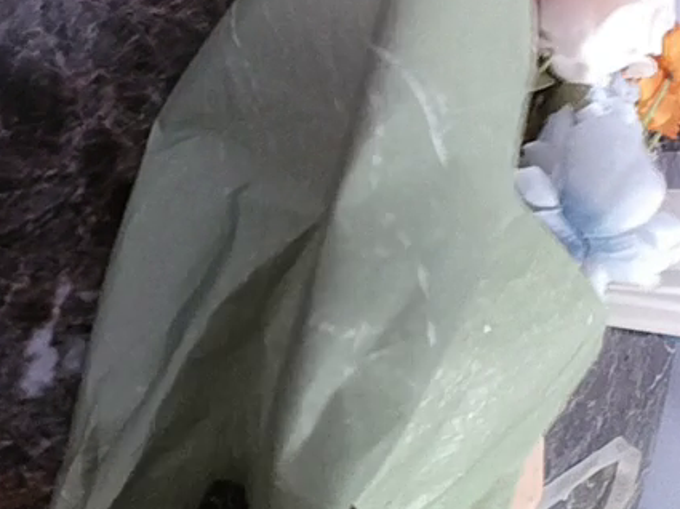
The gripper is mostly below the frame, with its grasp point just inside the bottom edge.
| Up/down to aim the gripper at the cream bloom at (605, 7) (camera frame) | Up |
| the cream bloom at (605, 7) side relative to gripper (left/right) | Right |
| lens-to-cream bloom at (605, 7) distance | 12.8 cm |
